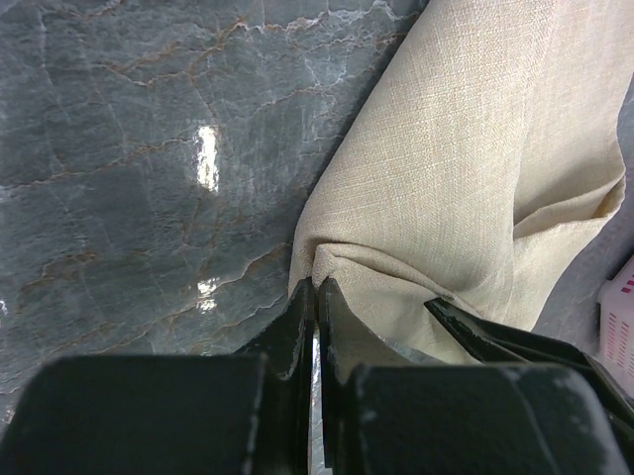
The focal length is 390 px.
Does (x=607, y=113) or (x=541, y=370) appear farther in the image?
(x=607, y=113)

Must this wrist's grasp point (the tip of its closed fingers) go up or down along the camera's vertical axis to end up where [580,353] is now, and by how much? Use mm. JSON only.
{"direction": "down", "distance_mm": 37}

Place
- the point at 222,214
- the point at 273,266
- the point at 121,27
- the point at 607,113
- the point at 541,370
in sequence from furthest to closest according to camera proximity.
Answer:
the point at 607,113 → the point at 273,266 → the point at 222,214 → the point at 121,27 → the point at 541,370

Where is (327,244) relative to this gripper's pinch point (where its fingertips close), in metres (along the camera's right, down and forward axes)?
(0.003, -0.016, 0.001)

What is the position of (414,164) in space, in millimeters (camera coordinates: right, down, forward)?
(35, -29, 150)

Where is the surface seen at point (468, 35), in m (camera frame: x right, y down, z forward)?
(0.052, -0.074, 0.139)

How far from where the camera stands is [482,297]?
216 mm

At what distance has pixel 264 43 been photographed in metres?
0.123

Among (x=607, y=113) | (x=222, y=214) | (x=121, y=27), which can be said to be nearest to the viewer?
(x=121, y=27)

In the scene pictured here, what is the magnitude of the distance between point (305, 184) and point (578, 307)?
0.385m

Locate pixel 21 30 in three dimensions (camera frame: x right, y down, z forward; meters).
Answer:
(-0.071, -0.049, 0.091)

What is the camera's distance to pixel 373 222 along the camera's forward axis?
154mm

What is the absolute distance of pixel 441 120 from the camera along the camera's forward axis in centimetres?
14.7

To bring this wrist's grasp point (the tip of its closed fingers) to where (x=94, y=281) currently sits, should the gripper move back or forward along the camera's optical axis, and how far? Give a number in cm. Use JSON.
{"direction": "back", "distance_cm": 2.7}

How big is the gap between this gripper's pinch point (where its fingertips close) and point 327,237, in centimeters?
2.0

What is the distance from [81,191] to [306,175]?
76mm

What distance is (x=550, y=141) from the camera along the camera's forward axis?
22.7 centimetres

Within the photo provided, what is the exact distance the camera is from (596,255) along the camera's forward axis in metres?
0.378

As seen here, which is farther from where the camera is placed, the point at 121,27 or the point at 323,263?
the point at 323,263

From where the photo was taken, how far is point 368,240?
0.158 metres

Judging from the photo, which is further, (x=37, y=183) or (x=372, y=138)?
(x=372, y=138)

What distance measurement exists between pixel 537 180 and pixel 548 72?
2.44 inches

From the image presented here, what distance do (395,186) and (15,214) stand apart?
0.399 ft

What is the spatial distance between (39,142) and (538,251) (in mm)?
249

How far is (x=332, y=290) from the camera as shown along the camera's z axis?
12.4 centimetres

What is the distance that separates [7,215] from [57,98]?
1.35 inches

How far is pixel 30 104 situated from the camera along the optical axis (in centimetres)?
9.7
